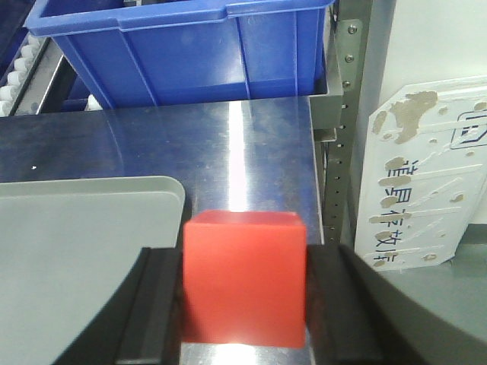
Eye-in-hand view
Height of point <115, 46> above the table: 10.0 cm
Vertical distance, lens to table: 30.6 cm
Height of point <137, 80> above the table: 4.5 cm
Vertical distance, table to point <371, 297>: 22.1 cm
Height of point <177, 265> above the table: 21.6 cm
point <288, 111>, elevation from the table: 0.0 cm
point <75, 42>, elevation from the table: 11.0 cm
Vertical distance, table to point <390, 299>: 22.2 cm
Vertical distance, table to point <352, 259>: 21.3 cm
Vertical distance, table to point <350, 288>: 21.3 cm
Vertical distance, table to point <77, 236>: 0.0 cm
